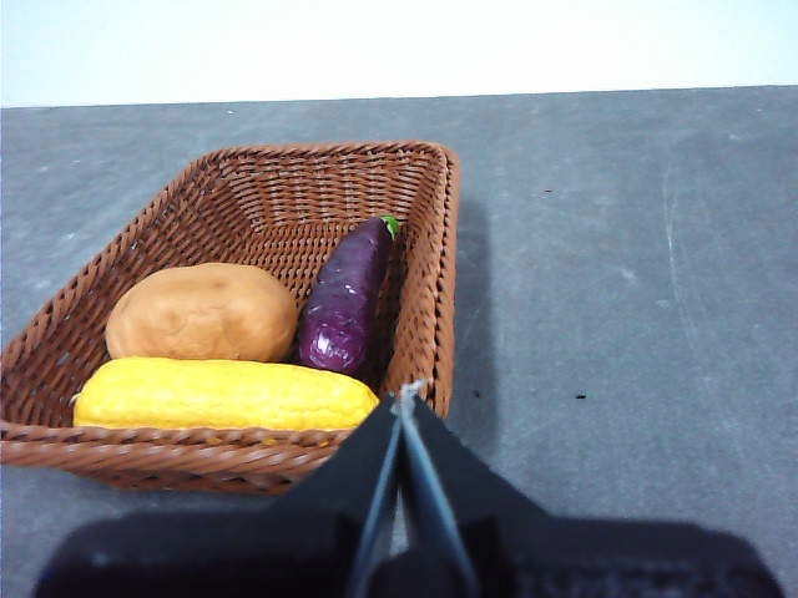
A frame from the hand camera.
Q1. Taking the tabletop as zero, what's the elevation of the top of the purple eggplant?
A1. 2.1 in

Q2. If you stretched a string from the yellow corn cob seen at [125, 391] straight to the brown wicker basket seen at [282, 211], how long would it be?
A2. 8.7 in

